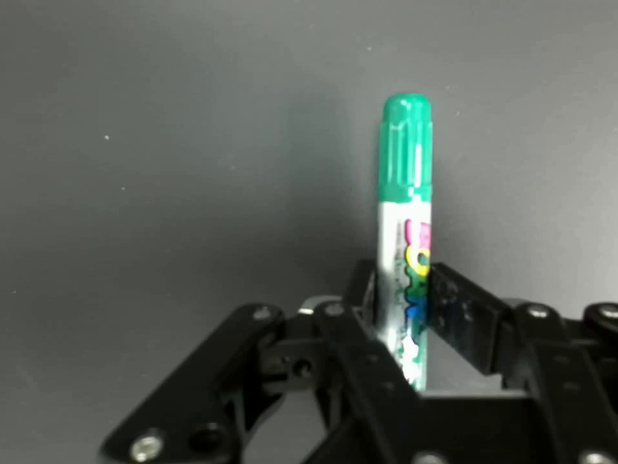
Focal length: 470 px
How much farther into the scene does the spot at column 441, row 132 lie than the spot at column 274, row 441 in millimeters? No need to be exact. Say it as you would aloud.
sixty-five millimetres
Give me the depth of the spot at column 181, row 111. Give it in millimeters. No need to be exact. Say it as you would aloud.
one hundred eighty-eight millimetres
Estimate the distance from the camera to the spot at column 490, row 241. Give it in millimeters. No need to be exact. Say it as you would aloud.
one hundred seventy-eight millimetres
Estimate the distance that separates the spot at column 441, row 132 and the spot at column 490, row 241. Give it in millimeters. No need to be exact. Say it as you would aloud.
forty-five millimetres
